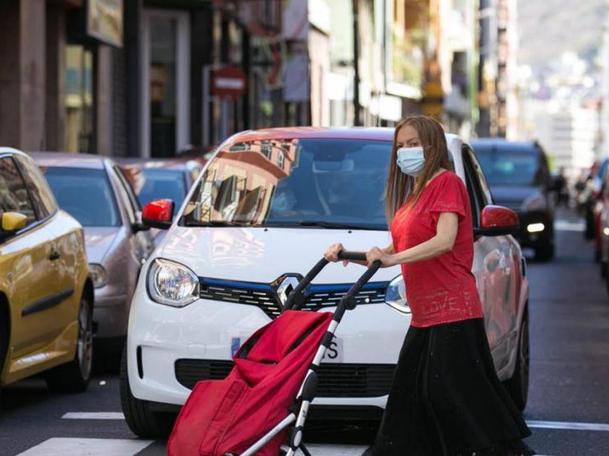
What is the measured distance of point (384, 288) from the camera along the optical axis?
29.0 feet

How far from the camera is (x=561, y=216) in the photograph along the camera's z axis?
6433 centimetres

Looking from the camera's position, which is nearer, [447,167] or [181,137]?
[447,167]

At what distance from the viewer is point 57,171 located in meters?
14.7

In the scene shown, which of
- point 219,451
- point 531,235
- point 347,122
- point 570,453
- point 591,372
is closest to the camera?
point 219,451

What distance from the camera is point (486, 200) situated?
10453 millimetres

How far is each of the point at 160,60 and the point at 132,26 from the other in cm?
258

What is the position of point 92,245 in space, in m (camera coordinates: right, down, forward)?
(-1.51, 0.13, 13.44)

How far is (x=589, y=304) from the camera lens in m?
20.6

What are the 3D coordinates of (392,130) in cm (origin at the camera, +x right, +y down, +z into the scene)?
(46, -50, 968)

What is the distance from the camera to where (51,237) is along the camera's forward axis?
1140 centimetres

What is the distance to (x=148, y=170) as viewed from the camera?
1724 cm

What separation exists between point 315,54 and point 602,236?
1198 inches

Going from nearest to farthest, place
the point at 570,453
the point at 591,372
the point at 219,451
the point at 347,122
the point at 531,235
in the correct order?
the point at 219,451 → the point at 570,453 → the point at 591,372 → the point at 531,235 → the point at 347,122

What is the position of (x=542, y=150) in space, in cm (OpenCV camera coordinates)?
(399, -131, 3135)

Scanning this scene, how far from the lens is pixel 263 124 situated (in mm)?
48670

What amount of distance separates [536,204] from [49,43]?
8089 mm

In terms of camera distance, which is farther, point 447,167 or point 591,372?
point 591,372

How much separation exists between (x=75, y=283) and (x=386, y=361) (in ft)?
11.9

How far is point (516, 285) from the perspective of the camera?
1020 centimetres

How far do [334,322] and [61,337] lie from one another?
5.00 metres

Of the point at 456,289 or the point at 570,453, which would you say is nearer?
the point at 456,289

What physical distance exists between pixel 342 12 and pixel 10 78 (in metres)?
37.3
